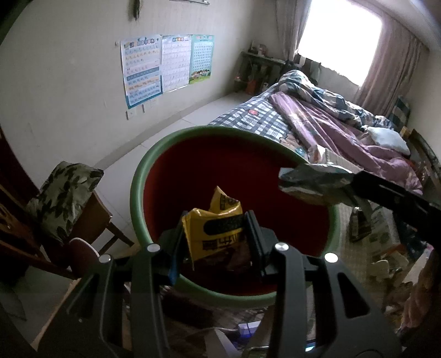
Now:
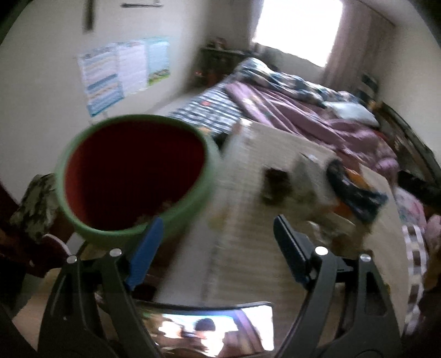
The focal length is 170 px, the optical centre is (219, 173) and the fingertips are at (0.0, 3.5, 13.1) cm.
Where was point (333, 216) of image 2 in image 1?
[397, 254]
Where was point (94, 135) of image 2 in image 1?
[175, 145]
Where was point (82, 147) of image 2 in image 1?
[162, 157]
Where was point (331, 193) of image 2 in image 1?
[396, 232]
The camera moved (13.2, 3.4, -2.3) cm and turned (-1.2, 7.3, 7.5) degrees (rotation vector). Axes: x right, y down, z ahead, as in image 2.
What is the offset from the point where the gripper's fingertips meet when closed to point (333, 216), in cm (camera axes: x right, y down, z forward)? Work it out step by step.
In image 1: (397, 254)
Lens distortion: too large to triangulate
Depth ~ 20.0 cm
Right of the camera ~ 16.4 cm
Down from the camera ~ 6.2 cm
Offset = (right, down, depth) - fingertips = (16.4, 6.2, 20.0) - (0.0, 3.5, 13.1) = (16.4, 2.7, 6.9) cm
Between the fingers? no
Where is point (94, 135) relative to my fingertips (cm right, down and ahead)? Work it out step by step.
In image 1: (175, 145)
Lens distortion: too large to triangulate
Depth ~ 23.3 cm
Right of the camera ~ -22.0 cm
Down from the camera ~ -6.7 cm
Offset = (right, down, depth) - fingertips = (-22.0, -6.7, 23.3) - (0.0, 3.5, 13.1) = (-22.0, -10.2, 10.2) cm
Between the fingers? no
